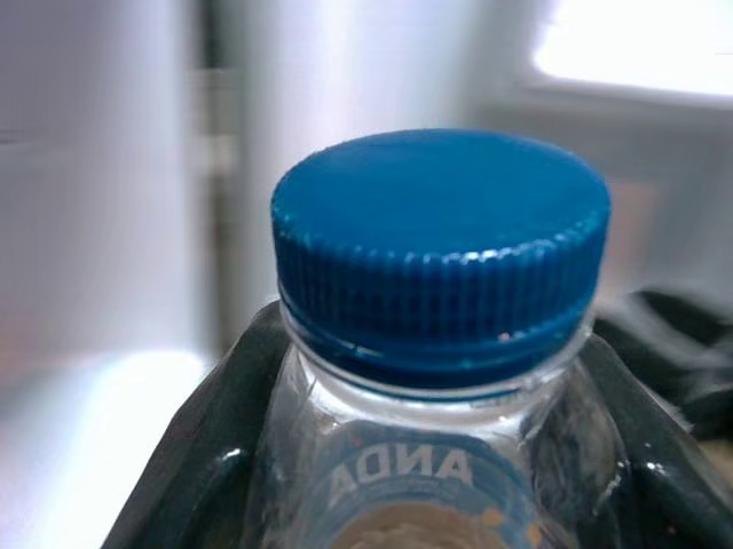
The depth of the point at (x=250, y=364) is 68mm.
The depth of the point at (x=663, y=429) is 63mm.
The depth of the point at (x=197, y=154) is 320mm.
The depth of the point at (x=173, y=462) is 59mm.
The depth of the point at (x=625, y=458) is 61mm.
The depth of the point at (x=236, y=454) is 60mm.
